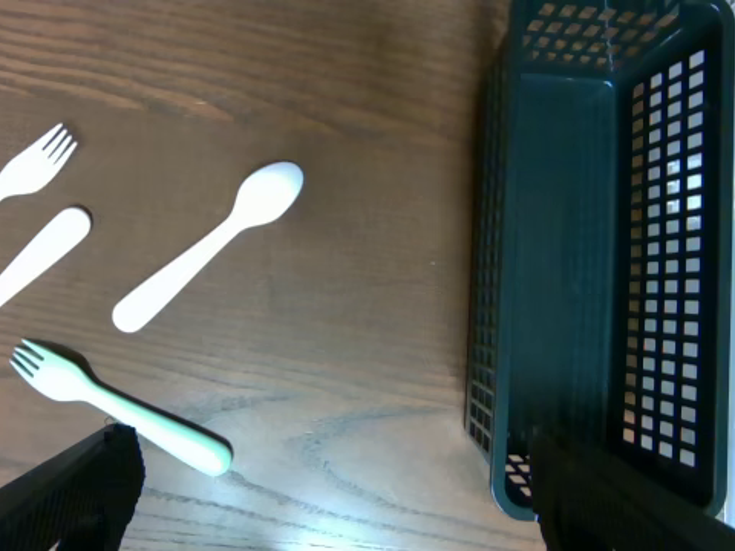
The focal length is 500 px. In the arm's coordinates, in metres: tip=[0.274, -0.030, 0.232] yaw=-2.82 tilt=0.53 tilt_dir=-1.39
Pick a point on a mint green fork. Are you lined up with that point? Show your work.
Mint green fork: pixel (54, 375)
Going straight down, the gripper lands at: (297, 349)
Error right in the image ≈ -0.155 m
Error up in the image ≈ -0.017 m
Image right, in the arm's axes = (cos(yaw), sin(yaw)) = (cos(-2.82), sin(-2.82)) = (-0.949, -0.316)
Image up, in the arm's axes = (-sin(yaw), cos(yaw)) = (0.316, -0.949)
Move = error right × image right + error up × image up = -0.155 × (-0.949, -0.316) + (-0.017) × (0.316, -0.949) = (0.142, 0.065) m
Goal = tip + move = (0.274, -0.030) + (0.142, 0.065) = (0.416, 0.035) m
Distance to move = √(0.142² + 0.065²) = 0.156 m
Lined up (within 0.02 m)? 0.156 ≥ 0.02, so no
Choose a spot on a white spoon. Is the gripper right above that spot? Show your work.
White spoon: pixel (271, 185)
Going straight down, the gripper lands at: (297, 349)
Error right in the image ≈ -0.018 m
Error up in the image ≈ 0.109 m
Image right, in the arm's axes = (cos(yaw), sin(yaw)) = (cos(-2.82), sin(-2.82)) = (-0.949, -0.316)
Image up, in the arm's axes = (-sin(yaw), cos(yaw)) = (0.316, -0.949)
Move = error right × image right + error up × image up = -0.018 × (-0.949, -0.316) + 0.109 × (0.316, -0.949) = (0.052, -0.098) m
Goal = tip + move = (0.274, -0.030) + (0.052, -0.098) = (0.326, -0.128) m
Distance to move = √(0.052² + (-0.098)²) = 0.111 m
Lined up (within 0.02 m)? 0.111 ≥ 0.02, so no
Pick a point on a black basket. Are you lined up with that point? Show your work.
Black basket: pixel (597, 360)
Going straight down, the gripper lands at: (297, 349)
Error right in the image ≈ 0.211 m
Error up in the image ≈ -0.007 m
Image right, in the arm's axes = (cos(yaw), sin(yaw)) = (cos(-2.82), sin(-2.82)) = (-0.949, -0.316)
Image up, in the arm's axes = (-sin(yaw), cos(yaw)) = (0.316, -0.949)
Move = error right × image right + error up × image up = 0.211 × (-0.949, -0.316) + (-0.007) × (0.316, -0.949) = (-0.202, -0.060) m
Goal = tip + move = (0.274, -0.030) + (-0.202, -0.060) = (0.072, -0.090) m
Distance to move = √((-0.202)² + (-0.060)²) = 0.211 m
Lined up (within 0.02 m)? 0.211 ≥ 0.02, so no
